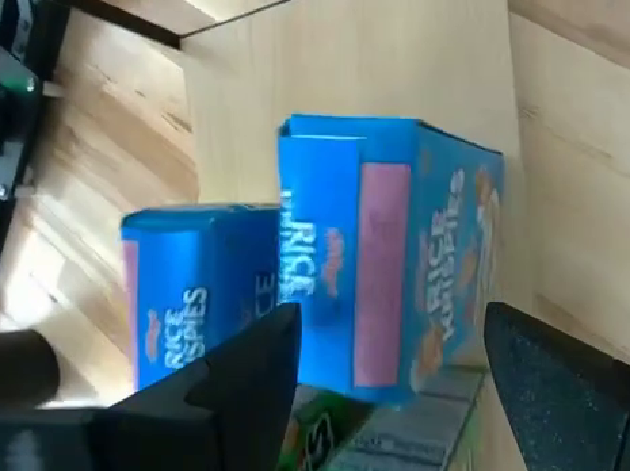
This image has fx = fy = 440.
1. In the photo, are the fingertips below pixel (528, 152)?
yes
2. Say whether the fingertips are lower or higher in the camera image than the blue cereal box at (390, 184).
lower
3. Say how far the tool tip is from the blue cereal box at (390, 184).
3.4 centimetres
